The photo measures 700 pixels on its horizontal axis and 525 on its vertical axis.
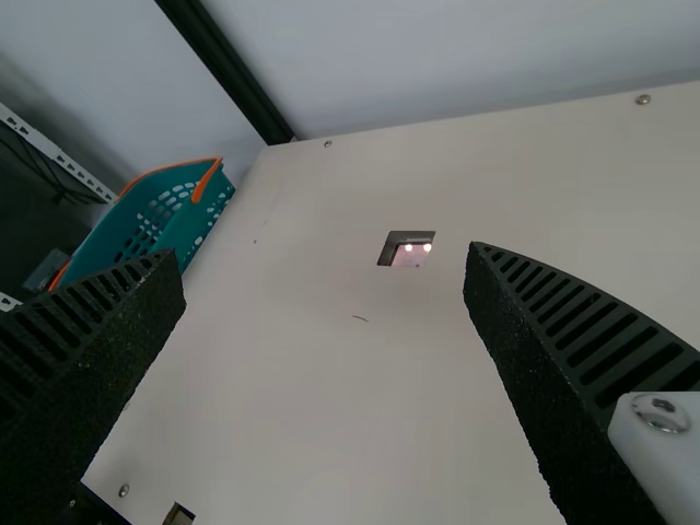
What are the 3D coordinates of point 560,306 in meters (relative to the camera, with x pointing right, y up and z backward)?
(0.043, -0.009, -0.087)

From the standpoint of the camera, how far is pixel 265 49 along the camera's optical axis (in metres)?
0.687

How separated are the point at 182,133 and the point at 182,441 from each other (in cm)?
73.7

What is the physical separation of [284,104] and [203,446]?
22.67 inches

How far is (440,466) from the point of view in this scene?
1.147 feet

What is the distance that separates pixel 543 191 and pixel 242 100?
533mm

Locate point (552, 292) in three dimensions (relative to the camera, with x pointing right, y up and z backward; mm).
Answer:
(43, -6, -90)

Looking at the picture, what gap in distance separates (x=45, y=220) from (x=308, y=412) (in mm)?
1064

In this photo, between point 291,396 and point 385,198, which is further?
point 385,198

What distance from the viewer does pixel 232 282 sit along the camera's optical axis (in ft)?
2.059

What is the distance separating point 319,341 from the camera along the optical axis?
485mm

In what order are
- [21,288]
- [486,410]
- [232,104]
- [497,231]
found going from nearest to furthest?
1. [486,410]
2. [497,231]
3. [232,104]
4. [21,288]

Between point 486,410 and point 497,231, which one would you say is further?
point 497,231

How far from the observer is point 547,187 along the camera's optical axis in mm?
453

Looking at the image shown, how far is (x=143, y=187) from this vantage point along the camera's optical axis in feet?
2.914

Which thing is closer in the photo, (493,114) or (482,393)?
(482,393)

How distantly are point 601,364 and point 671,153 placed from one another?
0.442 meters

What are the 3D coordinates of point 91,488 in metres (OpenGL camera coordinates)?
(-0.320, -0.279, -0.523)

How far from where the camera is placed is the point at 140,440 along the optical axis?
0.531 m

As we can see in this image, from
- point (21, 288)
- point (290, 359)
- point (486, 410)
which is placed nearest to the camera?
point (486, 410)

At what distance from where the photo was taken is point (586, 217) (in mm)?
411

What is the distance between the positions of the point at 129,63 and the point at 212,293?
0.546 meters

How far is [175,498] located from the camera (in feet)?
1.495
